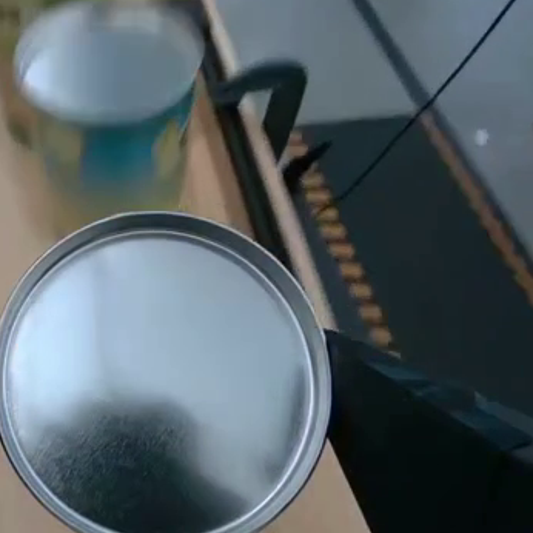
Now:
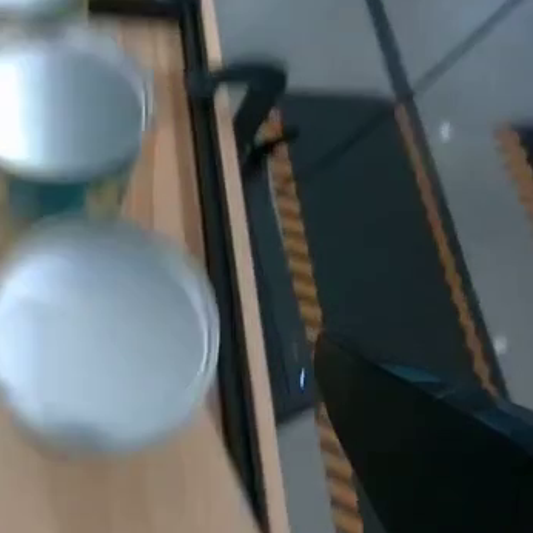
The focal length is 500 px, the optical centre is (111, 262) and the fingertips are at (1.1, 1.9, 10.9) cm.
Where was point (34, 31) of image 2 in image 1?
[89, 7]
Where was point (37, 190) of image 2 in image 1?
[109, 134]
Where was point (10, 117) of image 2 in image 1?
[73, 78]
